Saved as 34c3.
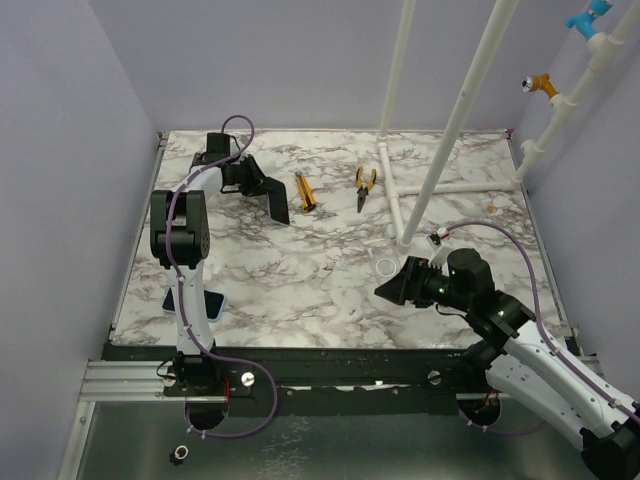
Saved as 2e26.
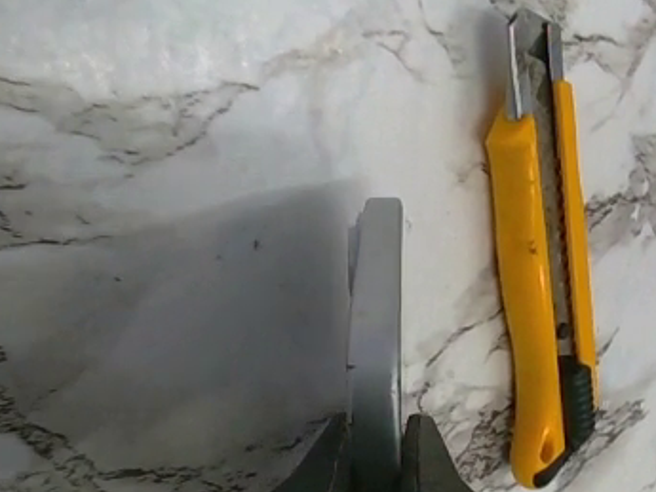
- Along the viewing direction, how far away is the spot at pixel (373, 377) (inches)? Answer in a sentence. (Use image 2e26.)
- The spot at pixel (373, 377) lies at roughly 4.1in from the camera.
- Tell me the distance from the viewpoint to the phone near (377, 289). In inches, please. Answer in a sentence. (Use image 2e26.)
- The phone near (377, 289) has a depth from the camera of 4.4in.
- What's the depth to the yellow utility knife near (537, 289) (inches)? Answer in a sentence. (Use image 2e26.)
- The yellow utility knife near (537, 289) lies at roughly 8.0in from the camera.
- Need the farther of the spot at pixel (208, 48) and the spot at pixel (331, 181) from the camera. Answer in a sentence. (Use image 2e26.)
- Of the spot at pixel (208, 48) and the spot at pixel (331, 181), the one farther from the camera is the spot at pixel (331, 181).
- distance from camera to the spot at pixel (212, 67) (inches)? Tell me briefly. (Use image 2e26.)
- The spot at pixel (212, 67) is at a depth of 5.9in.
